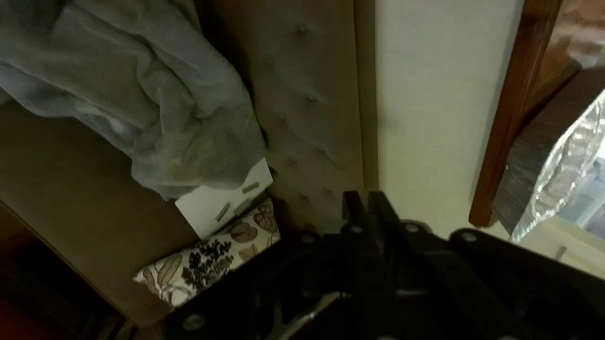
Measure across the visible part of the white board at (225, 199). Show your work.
Physical size ≈ 31.2 cm
Edge pixels: (187, 220), (271, 176)
Size in pixels = √((271 - 187)² + (220 - 176)²) = 95 px
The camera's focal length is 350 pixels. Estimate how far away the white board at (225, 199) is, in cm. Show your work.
Depth = focal length × physical size / size in pixels = 350 × 31.2 / 95 = 114.9 cm
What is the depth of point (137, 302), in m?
1.092
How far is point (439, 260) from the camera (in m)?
0.101
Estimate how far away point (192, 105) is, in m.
0.808
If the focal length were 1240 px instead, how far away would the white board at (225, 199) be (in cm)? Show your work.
Depth = focal length × physical size / size in pixels = 1240 × 31.2 / 95 = 407.2 cm
